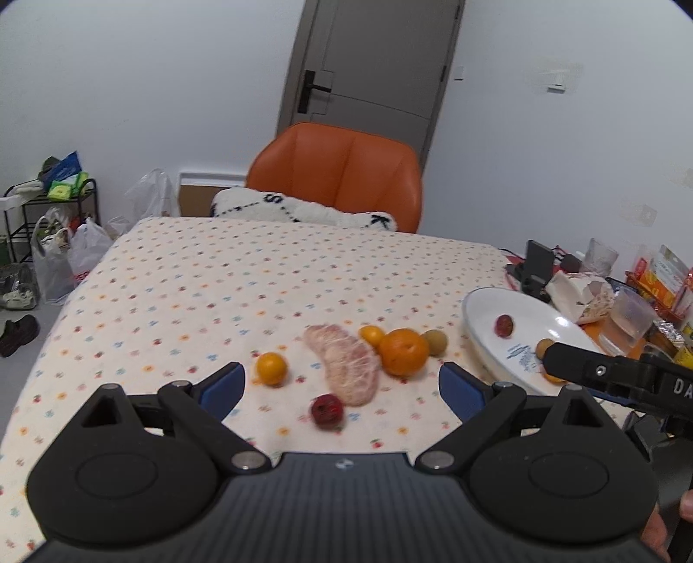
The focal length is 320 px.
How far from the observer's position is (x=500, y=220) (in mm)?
1238

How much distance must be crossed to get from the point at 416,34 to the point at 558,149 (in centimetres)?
106.8

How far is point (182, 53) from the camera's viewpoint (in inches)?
44.39

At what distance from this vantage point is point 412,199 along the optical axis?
30.32 inches

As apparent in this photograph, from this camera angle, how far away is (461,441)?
0.216ft

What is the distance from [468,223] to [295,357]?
1387mm

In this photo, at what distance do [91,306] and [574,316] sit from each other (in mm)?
652

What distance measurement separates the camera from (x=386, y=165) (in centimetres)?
81.0

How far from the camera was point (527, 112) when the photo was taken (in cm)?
102.5

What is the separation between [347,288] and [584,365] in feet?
0.935

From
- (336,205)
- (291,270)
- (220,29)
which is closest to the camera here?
(291,270)

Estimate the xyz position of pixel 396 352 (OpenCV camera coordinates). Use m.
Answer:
(0.043, 0.053, 0.264)

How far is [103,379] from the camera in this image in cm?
19.3

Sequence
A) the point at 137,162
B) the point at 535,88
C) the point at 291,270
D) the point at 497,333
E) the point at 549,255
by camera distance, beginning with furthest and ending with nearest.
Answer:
the point at 137,162 > the point at 535,88 > the point at 549,255 > the point at 291,270 > the point at 497,333

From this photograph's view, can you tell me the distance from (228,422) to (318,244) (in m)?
0.330

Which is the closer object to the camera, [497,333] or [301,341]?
[301,341]

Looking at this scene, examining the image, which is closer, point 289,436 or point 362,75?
point 289,436

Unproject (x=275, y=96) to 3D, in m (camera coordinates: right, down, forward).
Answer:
(-0.351, -0.979, 1.404)

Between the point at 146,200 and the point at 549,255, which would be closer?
the point at 549,255

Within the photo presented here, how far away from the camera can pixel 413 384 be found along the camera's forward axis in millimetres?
271

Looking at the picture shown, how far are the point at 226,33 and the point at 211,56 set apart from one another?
14.0 cm

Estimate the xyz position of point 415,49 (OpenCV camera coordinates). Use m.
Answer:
(0.394, -1.328, 1.392)

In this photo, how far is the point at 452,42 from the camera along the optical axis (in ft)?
4.551
